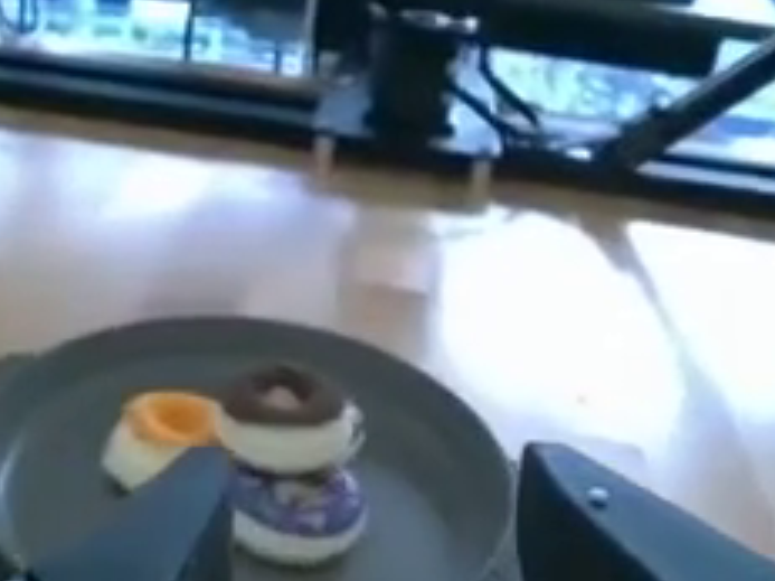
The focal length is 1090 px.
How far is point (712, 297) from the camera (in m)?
0.611
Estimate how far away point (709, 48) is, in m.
1.012
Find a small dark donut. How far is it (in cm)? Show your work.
Location: (280, 397)
Edge pixels: (223, 394), (343, 394)
Span in the image = 343 − 223 = 120 px
True span ≈ 4.4 cm
Distance = focal length × true span / span in the image = 1090 × 4.4 / 120 = 40.0 cm
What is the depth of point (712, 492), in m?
0.442
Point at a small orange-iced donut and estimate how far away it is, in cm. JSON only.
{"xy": [166, 421], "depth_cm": 40.3}
